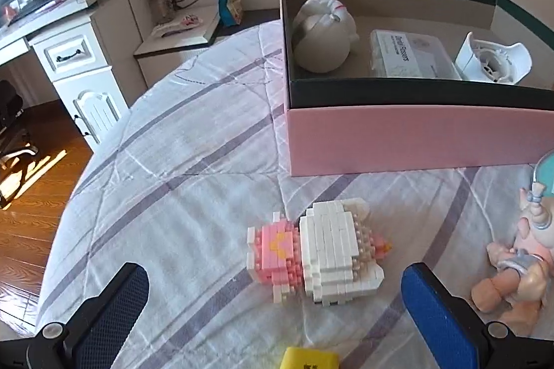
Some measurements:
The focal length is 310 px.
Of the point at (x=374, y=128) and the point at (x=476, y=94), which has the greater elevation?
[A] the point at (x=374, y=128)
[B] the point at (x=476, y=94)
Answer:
[B]
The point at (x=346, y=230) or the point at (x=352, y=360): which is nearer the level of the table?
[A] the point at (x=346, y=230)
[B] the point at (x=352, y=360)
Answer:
[B]
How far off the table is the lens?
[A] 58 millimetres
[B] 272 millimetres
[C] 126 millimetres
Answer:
[C]
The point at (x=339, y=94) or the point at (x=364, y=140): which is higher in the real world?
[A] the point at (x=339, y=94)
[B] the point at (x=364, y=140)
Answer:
[A]
